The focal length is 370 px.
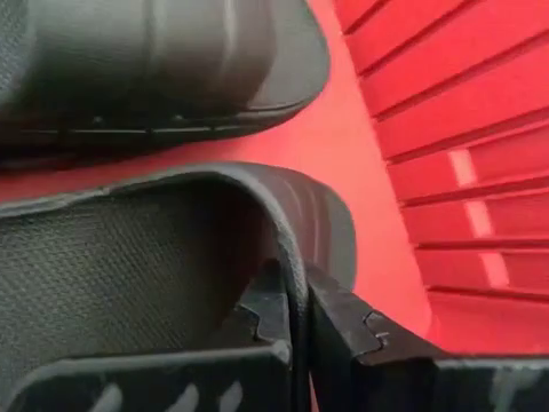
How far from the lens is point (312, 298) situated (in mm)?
84

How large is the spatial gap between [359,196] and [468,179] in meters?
0.06

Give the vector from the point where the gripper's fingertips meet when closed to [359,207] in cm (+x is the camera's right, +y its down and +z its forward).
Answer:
(4.9, -1.9, 13.4)

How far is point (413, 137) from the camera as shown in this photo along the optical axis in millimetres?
240

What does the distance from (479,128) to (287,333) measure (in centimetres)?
19.0

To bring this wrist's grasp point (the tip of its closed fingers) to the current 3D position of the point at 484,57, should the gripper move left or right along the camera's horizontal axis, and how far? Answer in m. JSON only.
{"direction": "right", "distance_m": 0.101}

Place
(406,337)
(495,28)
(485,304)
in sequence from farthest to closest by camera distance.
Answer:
1. (485,304)
2. (495,28)
3. (406,337)

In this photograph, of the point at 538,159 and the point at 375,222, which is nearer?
the point at 538,159

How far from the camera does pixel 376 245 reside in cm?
24.7

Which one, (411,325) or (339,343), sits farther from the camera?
(411,325)

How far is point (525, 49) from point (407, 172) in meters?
0.09

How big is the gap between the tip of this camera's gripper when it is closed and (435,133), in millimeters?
162

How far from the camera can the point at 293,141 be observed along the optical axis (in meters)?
0.23

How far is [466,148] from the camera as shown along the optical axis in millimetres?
216

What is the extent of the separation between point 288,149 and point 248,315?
16.2 centimetres

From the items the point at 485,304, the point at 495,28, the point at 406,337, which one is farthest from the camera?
the point at 485,304

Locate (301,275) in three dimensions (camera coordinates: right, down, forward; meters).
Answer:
(0.006, 0.016, 0.085)

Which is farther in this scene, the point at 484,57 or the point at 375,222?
the point at 375,222

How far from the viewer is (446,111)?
21.8 centimetres

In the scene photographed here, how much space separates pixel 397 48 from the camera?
0.752ft

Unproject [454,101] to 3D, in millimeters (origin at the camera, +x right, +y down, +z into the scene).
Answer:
(101, -59, 212)

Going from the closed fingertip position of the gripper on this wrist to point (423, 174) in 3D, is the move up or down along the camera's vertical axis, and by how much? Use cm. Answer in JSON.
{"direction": "up", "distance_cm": 4.1}

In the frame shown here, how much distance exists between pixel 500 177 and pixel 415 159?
51mm

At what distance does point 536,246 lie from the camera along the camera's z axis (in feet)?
0.67

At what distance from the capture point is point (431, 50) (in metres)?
0.21

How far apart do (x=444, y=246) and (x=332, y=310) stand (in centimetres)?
20.0

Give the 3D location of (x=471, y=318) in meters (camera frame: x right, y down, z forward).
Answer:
(0.127, 0.073, 0.241)
